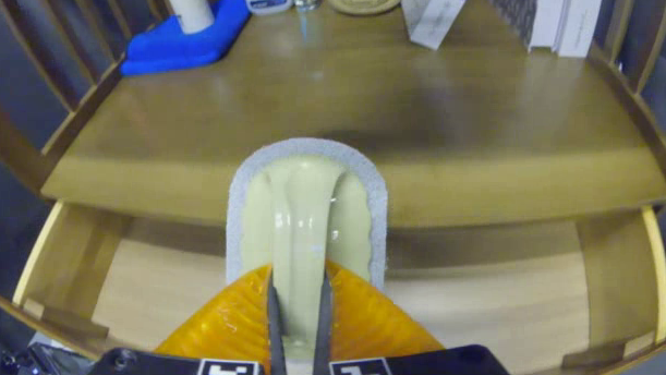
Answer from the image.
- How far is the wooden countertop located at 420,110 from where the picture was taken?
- 25.4 cm.
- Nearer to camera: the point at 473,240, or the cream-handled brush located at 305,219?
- The cream-handled brush located at 305,219.
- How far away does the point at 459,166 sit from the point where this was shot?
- 22.0 cm.
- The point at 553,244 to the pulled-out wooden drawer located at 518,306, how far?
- 7.9 cm.
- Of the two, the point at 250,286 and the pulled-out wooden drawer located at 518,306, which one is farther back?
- The pulled-out wooden drawer located at 518,306.
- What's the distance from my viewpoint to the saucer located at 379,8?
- 33.7 cm.
